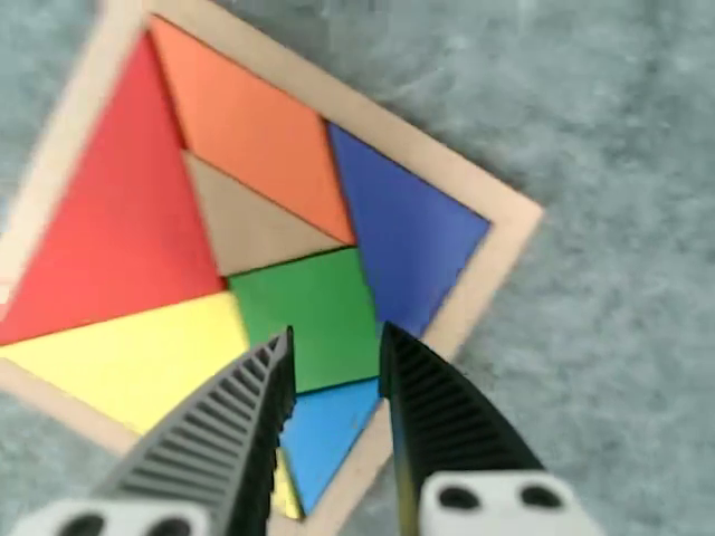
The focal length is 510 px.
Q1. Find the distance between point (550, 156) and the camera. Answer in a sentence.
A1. Along the camera's viewing axis, point (550, 156) is 118 mm out.

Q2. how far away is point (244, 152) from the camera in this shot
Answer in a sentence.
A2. Measured from the camera, point (244, 152) is 119 mm away.

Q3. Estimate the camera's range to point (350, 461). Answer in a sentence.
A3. Point (350, 461) is at a depth of 138 mm.

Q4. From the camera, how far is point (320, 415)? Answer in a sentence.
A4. From where the picture was taken, point (320, 415) is about 135 mm away.

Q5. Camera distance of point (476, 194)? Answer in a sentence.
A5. From the lens, point (476, 194) is about 117 mm away.

